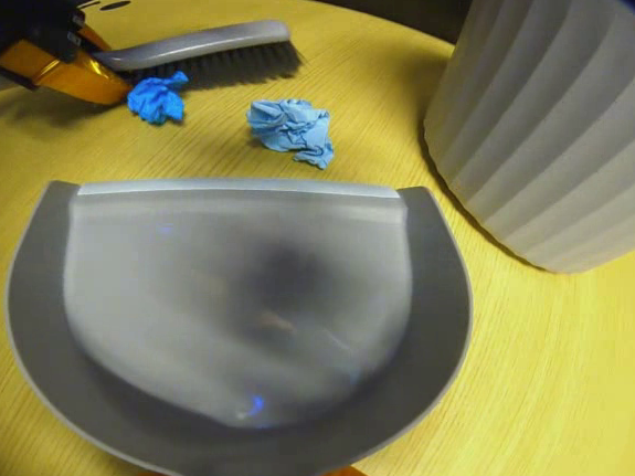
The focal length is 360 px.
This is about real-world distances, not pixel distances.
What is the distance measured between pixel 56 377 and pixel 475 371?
21.0 centimetres

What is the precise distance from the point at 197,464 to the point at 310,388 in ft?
0.21

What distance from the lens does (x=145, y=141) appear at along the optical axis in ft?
0.73

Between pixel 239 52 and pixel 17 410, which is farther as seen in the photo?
pixel 239 52

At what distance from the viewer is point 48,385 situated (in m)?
0.09

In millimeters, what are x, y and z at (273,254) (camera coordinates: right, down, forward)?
(-22, 9, 173)

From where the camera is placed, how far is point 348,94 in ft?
0.94

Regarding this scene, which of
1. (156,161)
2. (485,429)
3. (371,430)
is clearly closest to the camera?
(371,430)

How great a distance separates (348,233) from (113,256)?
121 millimetres

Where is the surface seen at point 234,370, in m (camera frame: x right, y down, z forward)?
(-0.036, 0.067, 0.144)

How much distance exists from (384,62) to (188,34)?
20.5 centimetres

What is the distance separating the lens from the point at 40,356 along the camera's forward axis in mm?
99

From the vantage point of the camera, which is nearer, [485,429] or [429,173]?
[485,429]

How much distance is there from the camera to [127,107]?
242mm

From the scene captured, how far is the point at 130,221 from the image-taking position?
16.4 centimetres

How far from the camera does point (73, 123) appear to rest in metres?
0.23

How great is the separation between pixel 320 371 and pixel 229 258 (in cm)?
7.5

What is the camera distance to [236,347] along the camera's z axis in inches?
5.89

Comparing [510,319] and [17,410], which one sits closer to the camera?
[17,410]

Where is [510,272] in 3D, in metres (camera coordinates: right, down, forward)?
(0.135, 0.020, 0.218)

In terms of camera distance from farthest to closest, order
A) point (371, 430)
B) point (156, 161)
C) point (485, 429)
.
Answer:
point (156, 161), point (485, 429), point (371, 430)

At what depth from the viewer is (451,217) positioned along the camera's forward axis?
23.3 cm

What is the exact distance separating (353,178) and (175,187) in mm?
116
